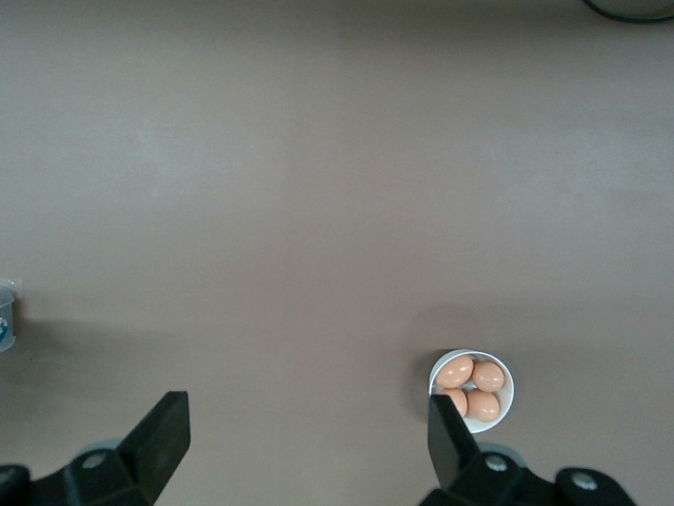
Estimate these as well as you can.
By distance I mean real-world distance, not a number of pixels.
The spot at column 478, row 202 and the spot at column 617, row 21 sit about 31 cm from each other.
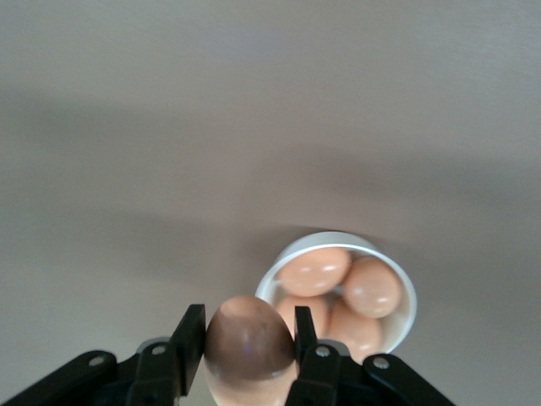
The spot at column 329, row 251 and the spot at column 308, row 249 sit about 2 cm from each other.
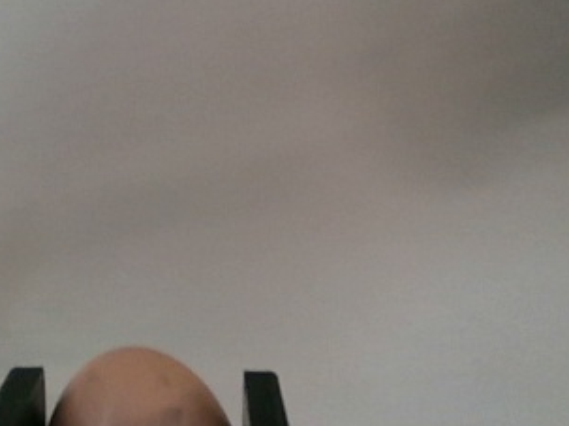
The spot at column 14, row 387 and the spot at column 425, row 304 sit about 23 cm from each other.
